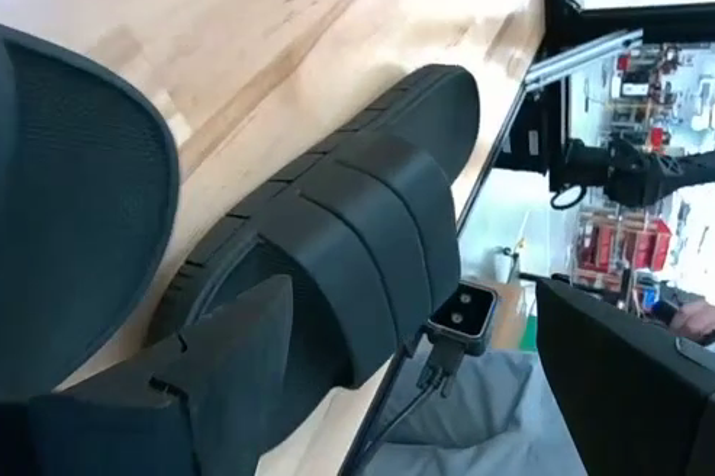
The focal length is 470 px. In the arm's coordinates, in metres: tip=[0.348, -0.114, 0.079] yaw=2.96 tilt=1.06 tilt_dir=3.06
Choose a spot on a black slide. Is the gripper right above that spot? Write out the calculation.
Black slide: pixel (344, 227)
Where the gripper would land: (146, 237)
Gap right in the picture ≈ 0.047 m
Gap up in the picture ≈ -0.002 m
Picture right, in the arm's axes = (cos(yaw), sin(yaw)) = (cos(2.96), sin(2.96)) = (-0.984, 0.181)
Picture up, in the arm's axes = (-sin(yaw), cos(yaw)) = (-0.181, -0.984)
Move = gap right × picture right + gap up × picture up = 0.047 × (-0.984, 0.181) + (-0.002) × (-0.181, -0.984) = (-0.046, 0.010) m
New position = tip + move = (0.348, -0.114) + (-0.046, 0.010) = (0.302, -0.104) m
Length of the move = √((-0.046)² + 0.010²) = 0.047 m
Lined up (within 0.02 m)? 0.047 ≥ 0.02, so no
